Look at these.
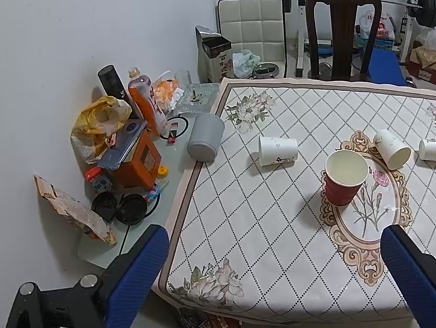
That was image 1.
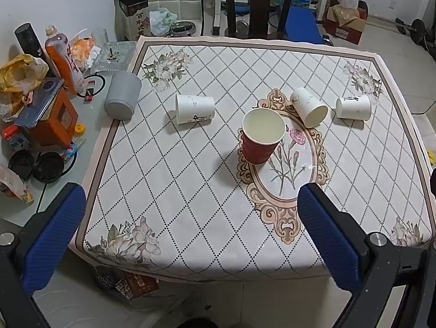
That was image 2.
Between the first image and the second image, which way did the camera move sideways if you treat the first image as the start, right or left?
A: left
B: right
B
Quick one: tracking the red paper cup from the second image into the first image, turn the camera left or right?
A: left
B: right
B
